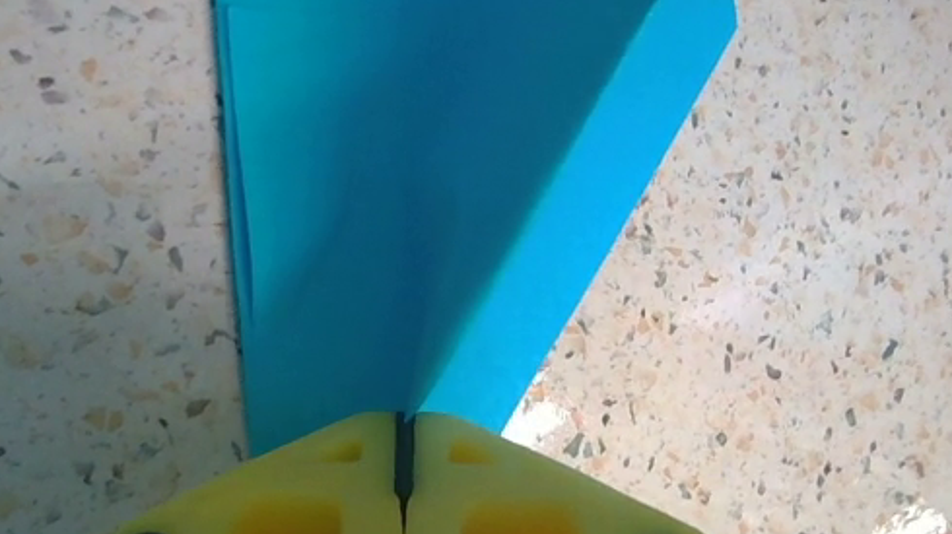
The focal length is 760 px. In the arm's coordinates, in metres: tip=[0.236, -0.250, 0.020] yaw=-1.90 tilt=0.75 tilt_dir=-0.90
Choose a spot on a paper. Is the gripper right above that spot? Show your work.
Paper: pixel (455, 4)
Going straight down, the gripper lands at: (368, 437)
Offset right in the picture ≈ 0.012 m
Offset up in the picture ≈ 0.062 m
Picture right, in the arm's axes = (cos(yaw), sin(yaw)) = (cos(-1.90), sin(-1.90)) = (-0.323, -0.946)
Picture up, in the arm's axes = (-sin(yaw), cos(yaw)) = (0.946, -0.323)
Move = offset right × picture right + offset up × picture up = 0.012 × (-0.323, -0.946) + 0.062 × (0.946, -0.323) = (0.055, -0.031) m
Target = tip + move = (0.236, -0.250) + (0.055, -0.031) = (0.291, -0.281) m
Distance to move = √(0.055² + (-0.031)²) = 0.063 m
Lined up (within 0.02 m)? 0.063 ≥ 0.02, so no
